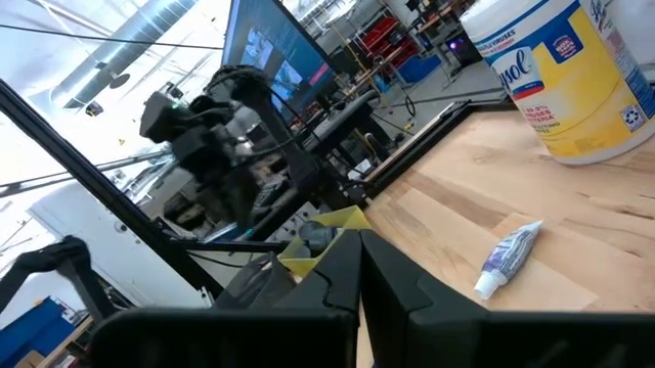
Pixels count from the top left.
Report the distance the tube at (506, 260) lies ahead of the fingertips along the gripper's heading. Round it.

Only counting the approach direction, the tube at (506, 260) is forward of the fingertip plane by 18 cm.

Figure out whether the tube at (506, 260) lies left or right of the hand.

To reach the tube at (506, 260), the hand has to go right.

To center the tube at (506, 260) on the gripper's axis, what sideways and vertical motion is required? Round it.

The in-plane displacement from the gripper axis to the tube at (506, 260) amounts to 16 cm right and 12 cm down.

